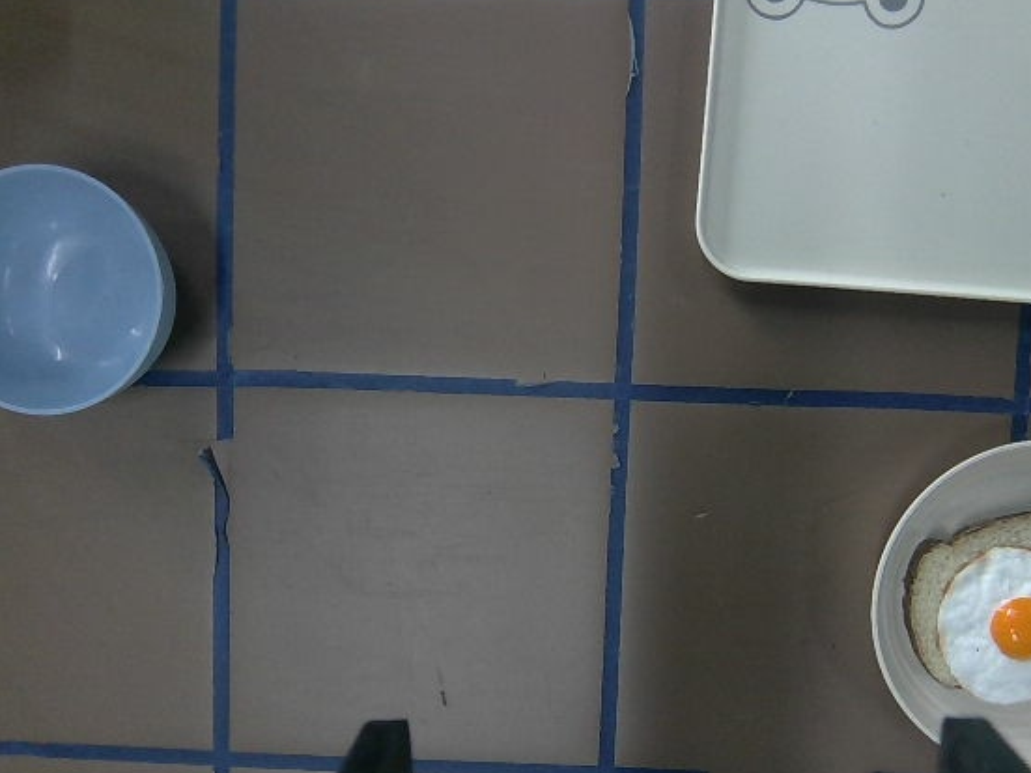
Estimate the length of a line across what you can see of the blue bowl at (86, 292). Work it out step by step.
Real size ≈ 12.6 cm
Edges: (86, 176), (86, 406)
Size in the image = 406 − 176 = 230 px
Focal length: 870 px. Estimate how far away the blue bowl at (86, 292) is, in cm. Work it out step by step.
Depth = focal length × real size ÷ size in the image = 870 × 12.6 ÷ 230 = 47.7 cm
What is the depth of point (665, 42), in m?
0.51
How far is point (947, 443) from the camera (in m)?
0.52
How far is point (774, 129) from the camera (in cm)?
51.0
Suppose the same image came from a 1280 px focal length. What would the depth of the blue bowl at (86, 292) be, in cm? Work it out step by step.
Depth = focal length × real size ÷ size in the image = 1280 × 12.6 ÷ 230 = 70.1 cm
